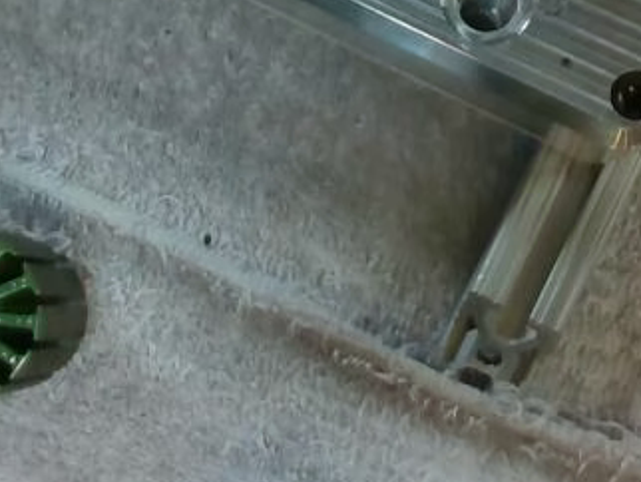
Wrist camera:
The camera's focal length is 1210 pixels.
### I'd like the distance from the camera to pixel (58, 146). No need to be exact.
311 mm.

### I'd like the distance from the camera to pixel (341, 395). No need to be exact.
305 mm.

### I'd like the distance from the camera to pixel (204, 4). No need to be exact.
311 mm.

### I'd like the distance from the camera to pixel (570, 267). No need to be exact.
282 mm.

### I'd like the distance from the camera to pixel (606, 230). No need to be exact.
284 mm.

### I'd like the distance from the camera to pixel (598, 371). No need to be exact.
302 mm.

